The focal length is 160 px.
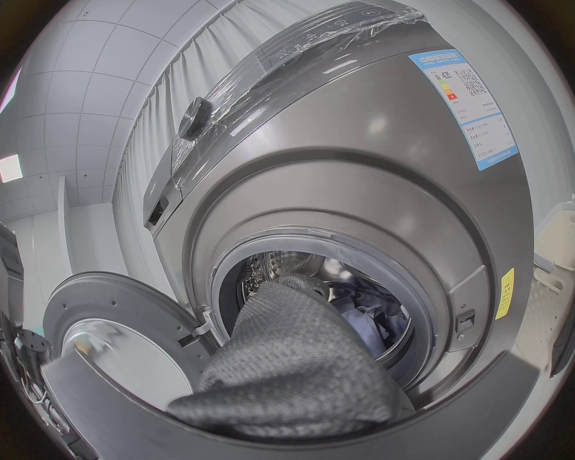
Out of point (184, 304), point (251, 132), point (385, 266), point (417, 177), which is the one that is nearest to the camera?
point (417, 177)

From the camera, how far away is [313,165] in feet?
0.41

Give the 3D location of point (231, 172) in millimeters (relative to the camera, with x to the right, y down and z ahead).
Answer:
(-59, -61, 155)

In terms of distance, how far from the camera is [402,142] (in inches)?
3.44

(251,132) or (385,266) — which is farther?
(251,132)

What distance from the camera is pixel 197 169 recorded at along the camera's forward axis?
0.17m

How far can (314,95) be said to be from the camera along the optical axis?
10.4 cm

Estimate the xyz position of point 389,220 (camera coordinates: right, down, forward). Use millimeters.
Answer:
(80, -7, 109)

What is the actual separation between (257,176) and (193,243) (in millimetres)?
159

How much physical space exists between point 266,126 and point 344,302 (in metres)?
0.48

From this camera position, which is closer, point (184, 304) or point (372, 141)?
point (372, 141)

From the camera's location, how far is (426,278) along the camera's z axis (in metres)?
0.10

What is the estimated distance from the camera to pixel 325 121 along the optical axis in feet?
0.35

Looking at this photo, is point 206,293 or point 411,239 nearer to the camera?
point 411,239

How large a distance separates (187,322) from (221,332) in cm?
6.6

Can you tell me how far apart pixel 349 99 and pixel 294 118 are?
1.90 inches

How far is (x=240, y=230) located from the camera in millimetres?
179

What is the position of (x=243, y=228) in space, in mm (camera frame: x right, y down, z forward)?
(-51, -1, 176)

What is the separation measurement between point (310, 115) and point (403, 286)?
0.16 m

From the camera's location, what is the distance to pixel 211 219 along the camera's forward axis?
0.638ft

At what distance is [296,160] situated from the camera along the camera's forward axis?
0.13 metres

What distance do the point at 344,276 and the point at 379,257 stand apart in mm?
349

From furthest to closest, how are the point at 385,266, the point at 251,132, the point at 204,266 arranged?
the point at 204,266
the point at 251,132
the point at 385,266
